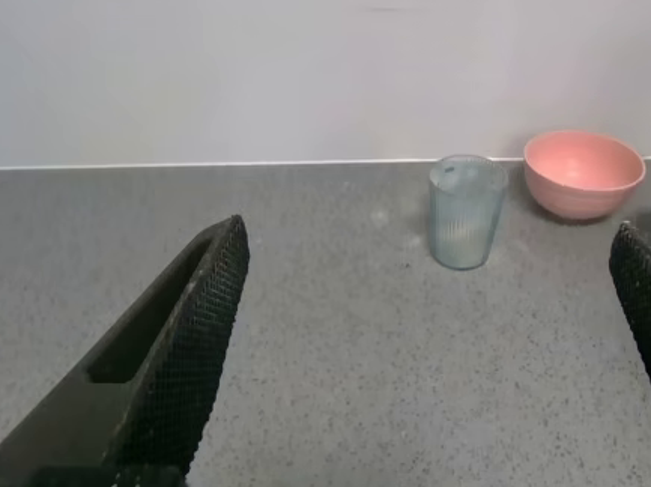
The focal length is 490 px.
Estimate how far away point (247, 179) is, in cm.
72.1
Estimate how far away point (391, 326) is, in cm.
50.4
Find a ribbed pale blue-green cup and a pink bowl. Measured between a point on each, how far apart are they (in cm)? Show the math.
Ribbed pale blue-green cup: pixel (466, 178), depth ≈ 55.3 cm
Pink bowl: pixel (584, 167), depth ≈ 66.0 cm
Difference in the image plane ≈ 18.1 cm
Depth difference = 66.0 - 55.3 = 10.7 cm
Total distance = √(difference in the image plane² + depth difference²) = √(18.1² + 10.7²) = 21.0 cm
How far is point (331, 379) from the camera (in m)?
0.456
